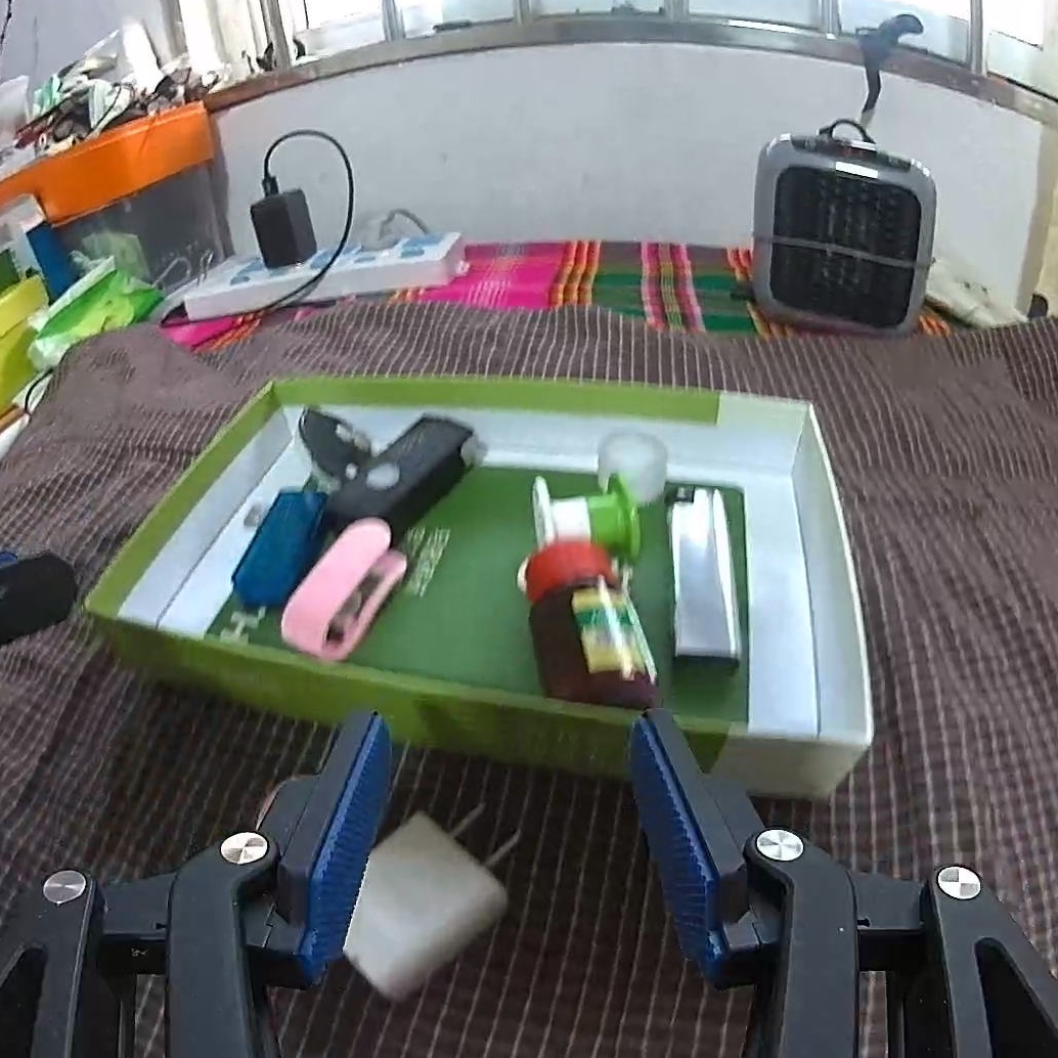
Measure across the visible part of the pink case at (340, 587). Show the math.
Actual span ~ 2.7 cm
Opposite edges: (312, 568), (378, 613)
Span in the image = sqrt((378 - 312)**2 + (613 - 568)**2) = 80 px
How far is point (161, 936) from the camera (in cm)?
6.2
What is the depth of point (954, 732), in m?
0.144
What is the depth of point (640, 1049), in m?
0.115
